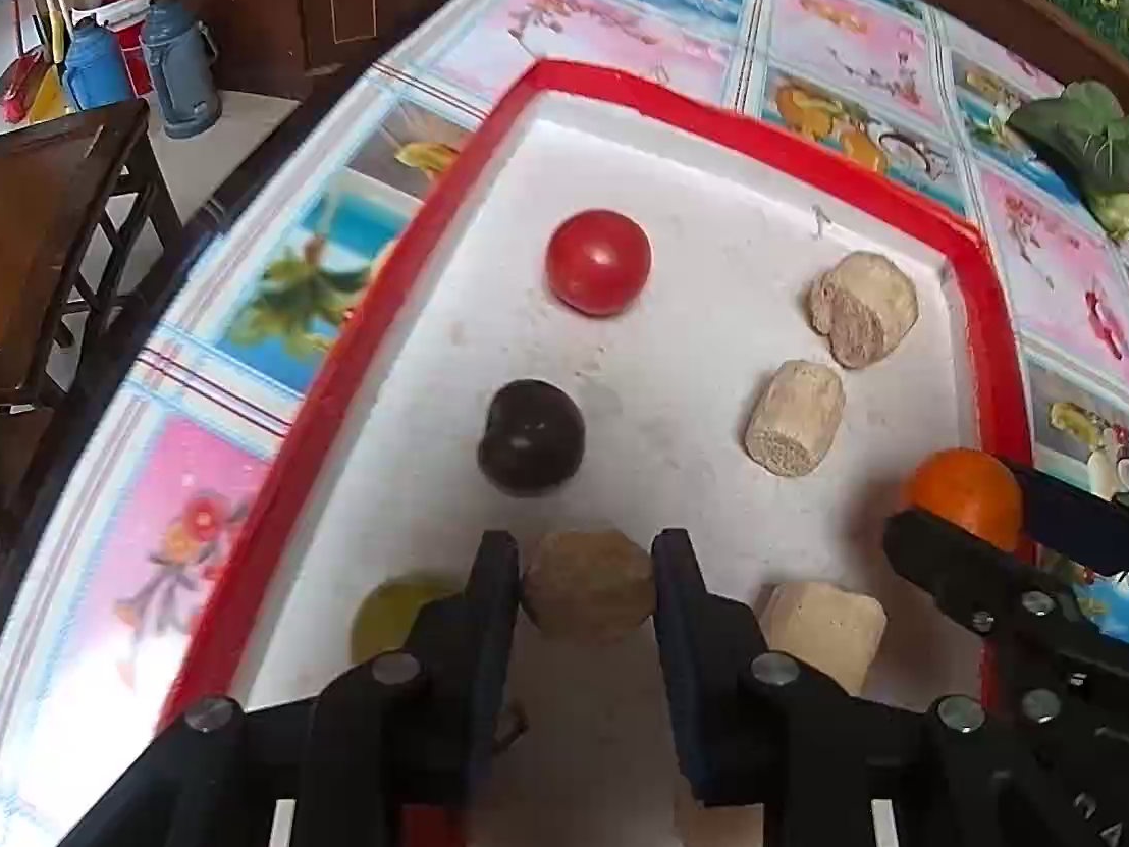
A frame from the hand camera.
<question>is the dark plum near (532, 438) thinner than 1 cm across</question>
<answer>no</answer>
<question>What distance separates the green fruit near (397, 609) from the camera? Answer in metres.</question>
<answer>0.118 m or so.</answer>
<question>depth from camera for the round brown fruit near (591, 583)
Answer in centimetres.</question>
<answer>The round brown fruit near (591, 583) sits about 10.6 cm away.</answer>
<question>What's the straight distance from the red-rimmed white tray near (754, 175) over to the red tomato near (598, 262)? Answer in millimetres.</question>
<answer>I'd say 99 mm.</answer>
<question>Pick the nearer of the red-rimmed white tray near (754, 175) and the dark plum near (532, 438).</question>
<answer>The dark plum.</answer>
